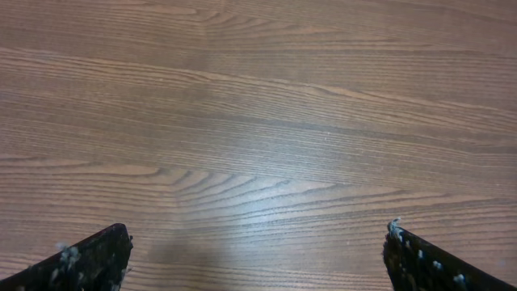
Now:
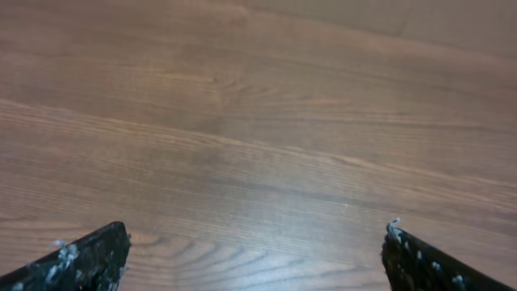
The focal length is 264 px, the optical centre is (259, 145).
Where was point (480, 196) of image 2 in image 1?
[453, 120]
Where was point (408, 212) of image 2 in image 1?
[385, 137]
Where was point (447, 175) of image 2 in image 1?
[427, 100]
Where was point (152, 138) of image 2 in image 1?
[140, 77]
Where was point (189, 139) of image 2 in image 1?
[177, 76]
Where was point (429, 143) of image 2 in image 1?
[413, 70]
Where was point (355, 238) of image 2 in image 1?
[335, 161]
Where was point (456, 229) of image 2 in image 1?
[426, 150]
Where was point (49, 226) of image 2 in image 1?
[60, 163]
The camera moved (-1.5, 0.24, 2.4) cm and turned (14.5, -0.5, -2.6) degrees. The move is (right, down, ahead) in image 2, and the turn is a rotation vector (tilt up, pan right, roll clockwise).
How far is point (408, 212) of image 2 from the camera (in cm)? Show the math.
Same point in image 1: (385, 137)
Lens distortion: small
With the camera's turn undone = (385, 137) rotated by (-14.5, 0.5, 2.6) degrees = (390, 211)
Shift in x = 390 - 408 = -18 px
Pixels from centre = 390 - 259 = 131 px
Depth = (focal length * move right - pixels from centre * move ahead) / shift = (264 * (-1.5) - 131 * 2.4) / (-18) = (-396 - 314.4) / (-18) = -710.4 / (-18) = 39.5 cm
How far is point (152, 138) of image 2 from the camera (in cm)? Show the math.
Same point in image 1: (140, 77)
Lens distortion: small
With the camera's turn undone = (140, 77) rotated by (-14.5, 0.5, 2.6) degrees = (148, 140)
Shift in x = 148 - 152 = -4 px, too small to triangulate
Estimated depth ≈ 39.6 cm
